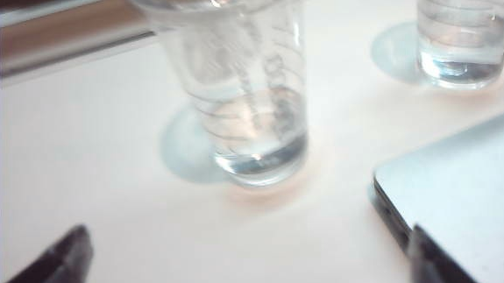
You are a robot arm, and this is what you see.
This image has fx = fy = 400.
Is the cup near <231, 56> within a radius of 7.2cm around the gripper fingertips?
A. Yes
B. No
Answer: B
